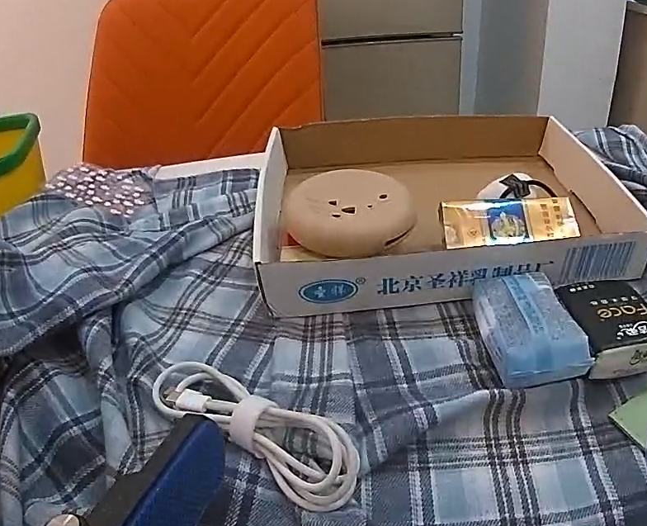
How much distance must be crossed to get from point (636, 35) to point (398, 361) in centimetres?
138.9

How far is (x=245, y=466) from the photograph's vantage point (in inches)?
7.84

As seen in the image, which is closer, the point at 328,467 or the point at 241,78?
the point at 328,467

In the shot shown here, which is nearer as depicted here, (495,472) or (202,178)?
(495,472)

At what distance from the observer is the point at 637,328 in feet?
0.688

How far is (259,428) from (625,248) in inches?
9.03

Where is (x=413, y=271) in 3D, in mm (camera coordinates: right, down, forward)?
(47, 4, 267)

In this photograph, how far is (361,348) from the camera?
26.0 cm

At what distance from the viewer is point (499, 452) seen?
0.656 feet

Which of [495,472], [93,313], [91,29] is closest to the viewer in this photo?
[495,472]

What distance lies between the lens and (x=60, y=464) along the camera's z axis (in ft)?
0.691

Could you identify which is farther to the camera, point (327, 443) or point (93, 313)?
point (93, 313)

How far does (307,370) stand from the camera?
250 millimetres

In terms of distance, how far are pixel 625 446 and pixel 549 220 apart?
0.495ft

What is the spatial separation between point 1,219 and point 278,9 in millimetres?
423

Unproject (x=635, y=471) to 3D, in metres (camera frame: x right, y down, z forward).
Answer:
(0.131, 0.093, 0.176)

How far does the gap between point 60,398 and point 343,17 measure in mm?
956

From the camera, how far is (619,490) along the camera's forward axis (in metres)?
0.170

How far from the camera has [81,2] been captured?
131.0 centimetres

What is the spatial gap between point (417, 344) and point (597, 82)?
1.240 m

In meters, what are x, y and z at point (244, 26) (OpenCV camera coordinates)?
(-0.113, -0.301, 0.603)

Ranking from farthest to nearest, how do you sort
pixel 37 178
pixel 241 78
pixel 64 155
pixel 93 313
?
pixel 64 155 → pixel 241 78 → pixel 37 178 → pixel 93 313

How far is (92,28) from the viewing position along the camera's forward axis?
136.3 centimetres
